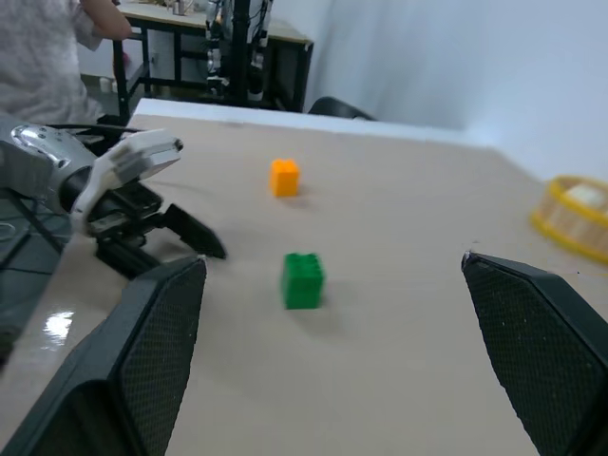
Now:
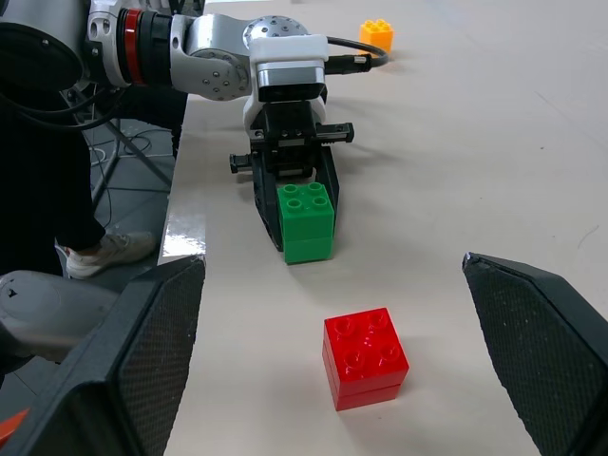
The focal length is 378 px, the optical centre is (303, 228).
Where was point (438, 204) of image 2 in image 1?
[321, 362]
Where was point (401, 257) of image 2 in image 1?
[272, 430]
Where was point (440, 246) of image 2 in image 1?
[315, 416]
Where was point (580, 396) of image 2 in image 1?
on the gripper
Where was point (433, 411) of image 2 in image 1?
out of view
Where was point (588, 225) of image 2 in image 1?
[459, 393]
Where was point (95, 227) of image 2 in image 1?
out of view
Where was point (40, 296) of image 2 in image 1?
out of view
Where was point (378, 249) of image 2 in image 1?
[250, 418]
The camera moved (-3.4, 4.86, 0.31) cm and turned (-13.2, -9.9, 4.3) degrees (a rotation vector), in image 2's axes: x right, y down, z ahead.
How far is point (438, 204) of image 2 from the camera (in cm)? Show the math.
Same point in image 1: (321, 362)
Lens distortion: small
With the camera's turn undone = (321, 362) rotated by (13.2, 9.9, -4.3) degrees = (392, 268)
Parallax in y = 268 − 204 = 64 px
Pixels from centre = 268 − 228 = 40 px
Depth = (focal length × move down − pixels from centre × move ahead) / parallax = (378 × 4.86 − 40 × 0.31) / 64 = (1837.08 − 12.4) / 64 = 1824.68 / 64 = 28.5 cm
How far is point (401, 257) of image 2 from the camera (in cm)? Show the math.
Same point in image 1: (272, 430)
Lens distortion: small
With the camera's turn undone = (272, 430) rotated by (13.2, 9.9, -4.3) degrees = (348, 328)
Parallax in y = 328 − 257 = 71 px
Pixels from centre = 328 − 228 = 100 px
Depth = (focal length × move down − pixels from centre × move ahead) / parallax = (378 × 4.86 − 100 × 0.31) / 71 = (1837.08 − 31) / 71 = 1806.08 / 71 = 25.4 cm
